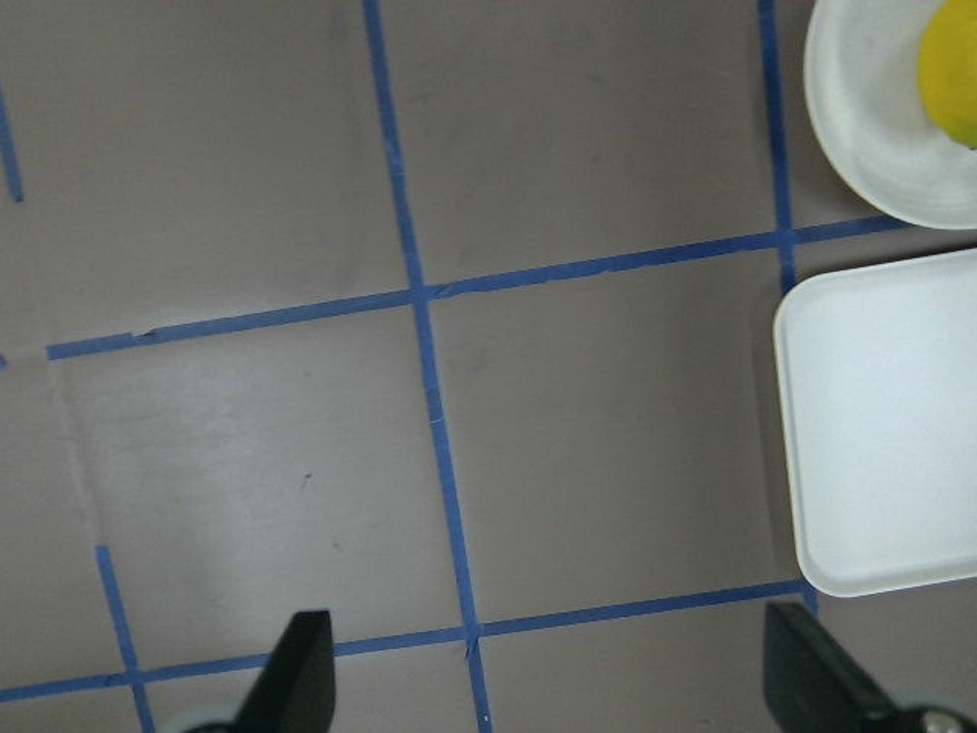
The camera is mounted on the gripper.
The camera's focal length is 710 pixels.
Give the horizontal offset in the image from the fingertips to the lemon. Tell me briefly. I'd say 24 centimeters right.
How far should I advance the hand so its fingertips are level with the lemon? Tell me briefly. Estimated 25 centimeters.
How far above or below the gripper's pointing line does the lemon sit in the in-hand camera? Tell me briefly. It's 21 centimeters up.
